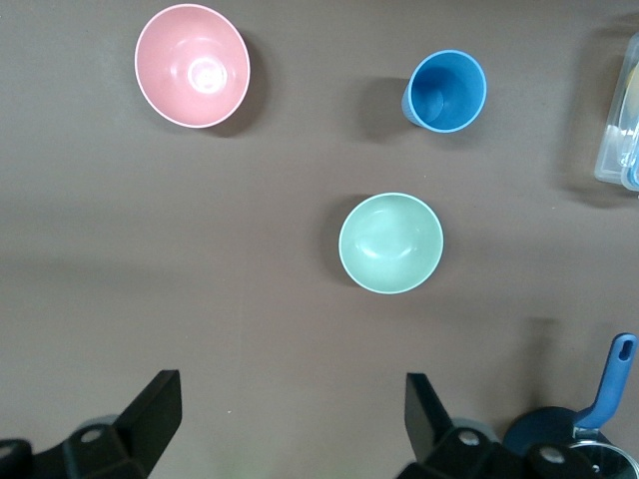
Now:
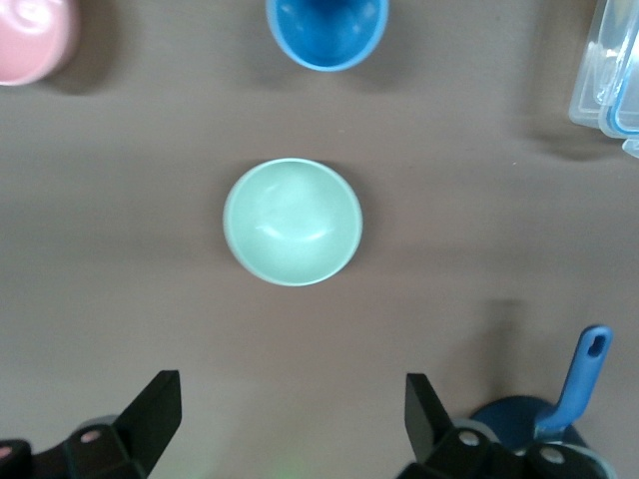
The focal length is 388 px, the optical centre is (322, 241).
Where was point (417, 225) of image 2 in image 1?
[477, 252]
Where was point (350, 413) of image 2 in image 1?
hidden
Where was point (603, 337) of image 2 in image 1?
[631, 342]
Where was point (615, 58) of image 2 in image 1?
[632, 136]
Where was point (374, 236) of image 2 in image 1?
[443, 259]
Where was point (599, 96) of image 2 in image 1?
[622, 160]
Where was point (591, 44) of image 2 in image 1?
[610, 125]
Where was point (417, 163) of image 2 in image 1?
[480, 203]
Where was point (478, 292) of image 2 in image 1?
[523, 311]
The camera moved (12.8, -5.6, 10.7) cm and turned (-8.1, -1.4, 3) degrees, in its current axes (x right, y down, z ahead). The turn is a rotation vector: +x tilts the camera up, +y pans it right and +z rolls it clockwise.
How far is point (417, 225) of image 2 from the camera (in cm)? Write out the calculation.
Same point in image 1: (477, 252)
Lens distortion: small
Corrected for the turn = (477, 252) rotated by (8.1, 1.4, -3) degrees = (488, 188)
Parallax in x = 488 - 417 = 71 px
Pixels from centre = 488 - 322 = 166 px
Depth = (focal length × move right - pixels from centre × move ahead) / parallax = (388 × 12.8 - 166 × 10.7) / 71 = (4966.4 - 1776.2) / 71 = 3190.2 / 71 = 44.9 cm
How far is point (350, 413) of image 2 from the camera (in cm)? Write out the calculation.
Same point in image 1: hidden, so can't triangulate
Depth by eye ≈ 54.6 cm
